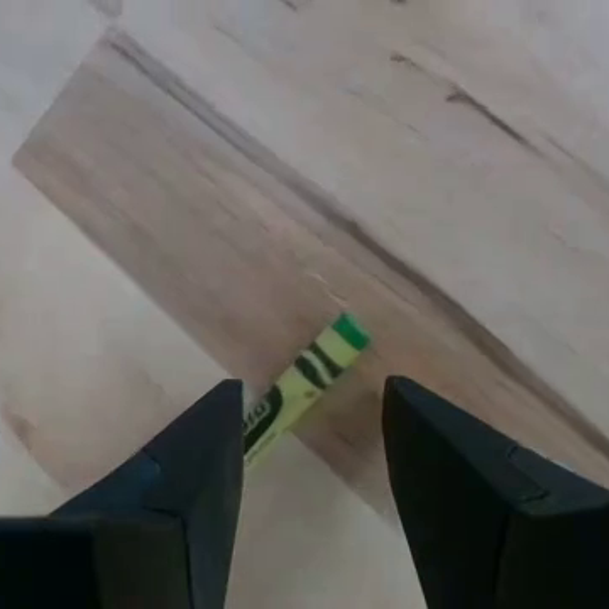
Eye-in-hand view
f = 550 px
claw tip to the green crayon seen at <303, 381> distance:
0.2 inches
